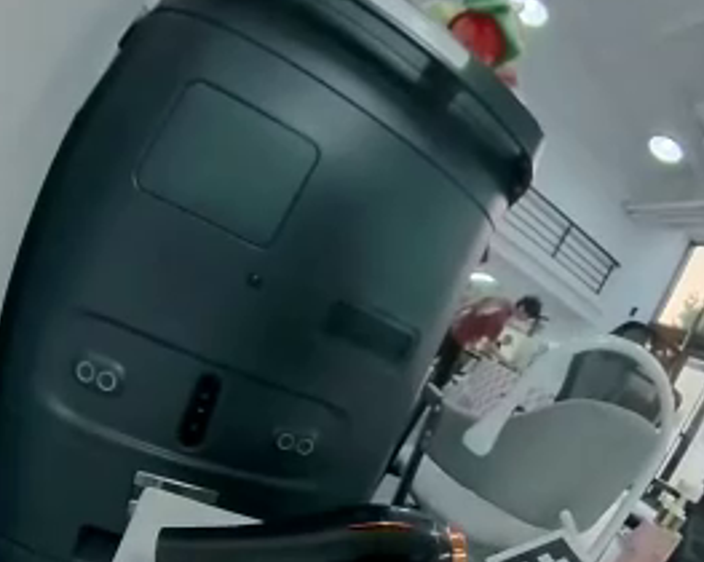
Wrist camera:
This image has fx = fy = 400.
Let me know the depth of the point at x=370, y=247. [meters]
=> Close to 0.501 m.
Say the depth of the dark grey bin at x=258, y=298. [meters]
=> The dark grey bin at x=258, y=298 sits about 0.474 m away.
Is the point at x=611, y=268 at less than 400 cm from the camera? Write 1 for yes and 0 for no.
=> 0
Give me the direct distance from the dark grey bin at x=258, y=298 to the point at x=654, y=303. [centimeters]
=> roughly 685.0 cm
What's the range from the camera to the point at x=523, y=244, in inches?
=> Somewhere near 239.0 in.
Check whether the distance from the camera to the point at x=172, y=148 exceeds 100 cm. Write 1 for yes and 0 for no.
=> 0
